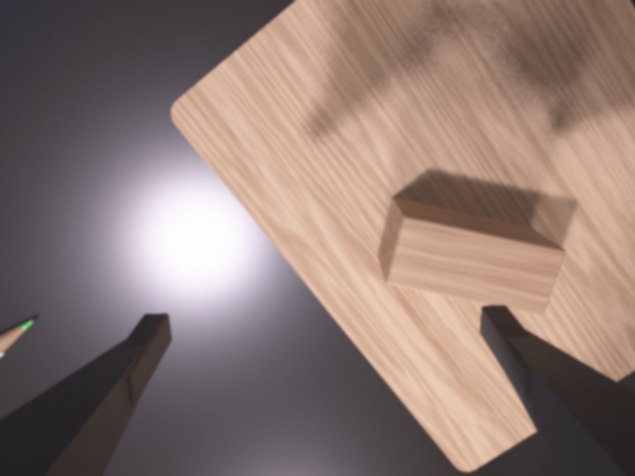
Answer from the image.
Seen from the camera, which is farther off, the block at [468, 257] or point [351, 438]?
point [351, 438]
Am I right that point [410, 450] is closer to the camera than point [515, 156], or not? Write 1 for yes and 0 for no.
0
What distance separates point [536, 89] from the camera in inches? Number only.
10.3
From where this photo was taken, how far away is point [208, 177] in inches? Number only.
10.9
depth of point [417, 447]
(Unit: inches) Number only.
12.4
